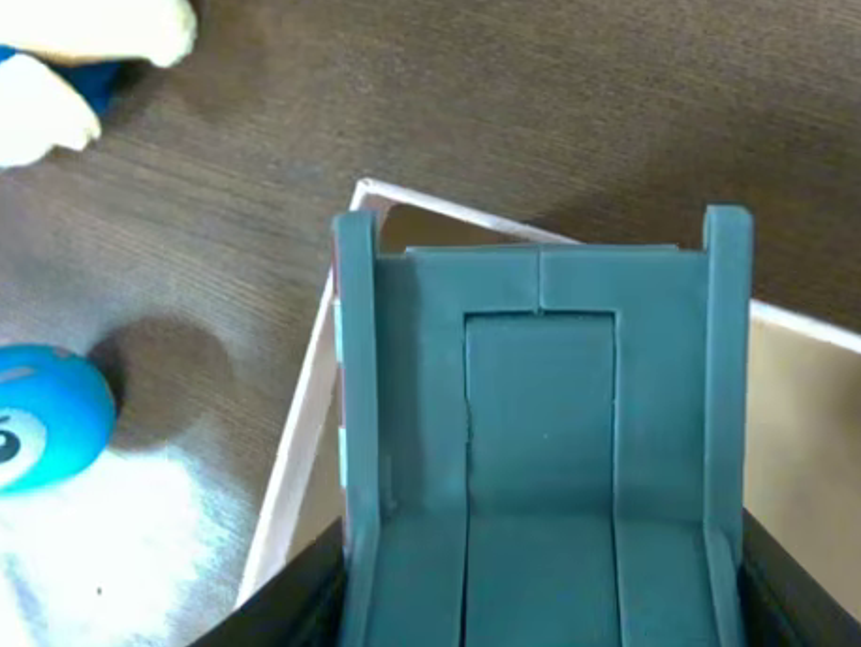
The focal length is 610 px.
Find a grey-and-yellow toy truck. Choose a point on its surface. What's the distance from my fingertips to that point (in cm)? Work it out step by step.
Where the fingertips would meet: at (519, 534), depth ~ 9.5 cm
Grey-and-yellow toy truck: at (544, 446), depth ~ 8.0 cm
Forward = object depth - fingertip depth = 8.0 - 9.5 = -1.5 cm
Right of the fingertips ~ 0.3 cm
Down from the fingertips ~ -1.7 cm
Total distance = sqrt(forward**2 + right**2 + down**2) = sqrt((-1.5)**2 + 0.3**2 + (-1.7)**2) = 2.3 cm
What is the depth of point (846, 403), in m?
0.195
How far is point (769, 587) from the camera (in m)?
0.068
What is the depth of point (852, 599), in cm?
19.7
